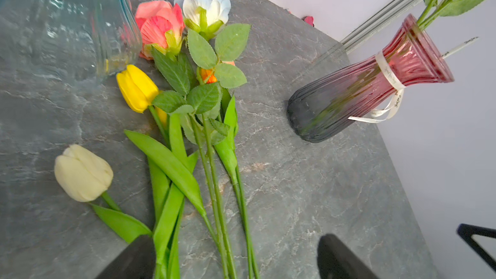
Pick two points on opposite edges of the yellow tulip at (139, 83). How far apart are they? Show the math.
Real span ≈ 3.2 cm
Edge pixels: (124, 98), (149, 76)
Apparent span = √((149 - 124)² + (98 - 76)²) = 33 px
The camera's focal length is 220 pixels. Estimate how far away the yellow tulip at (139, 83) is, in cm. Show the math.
Distance = focal length × real span / apparent span = 220 × 3.2 / 33 = 21.3 cm
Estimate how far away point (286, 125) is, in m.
0.400
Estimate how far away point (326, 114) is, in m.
0.363
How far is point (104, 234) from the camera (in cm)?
18.9
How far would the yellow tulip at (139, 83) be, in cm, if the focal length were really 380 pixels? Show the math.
Distance = focal length × real span / apparent span = 380 × 3.2 / 33 = 36.8 cm
